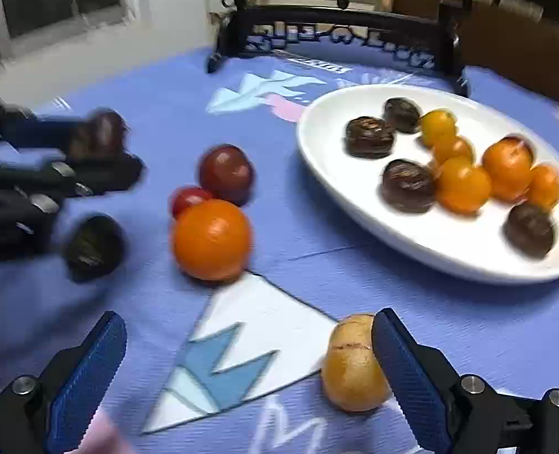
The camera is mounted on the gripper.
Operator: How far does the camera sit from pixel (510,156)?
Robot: approximately 218 mm
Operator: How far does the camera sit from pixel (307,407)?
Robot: approximately 136 mm
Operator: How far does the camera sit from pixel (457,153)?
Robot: approximately 231 mm
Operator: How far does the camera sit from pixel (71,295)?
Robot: approximately 172 mm
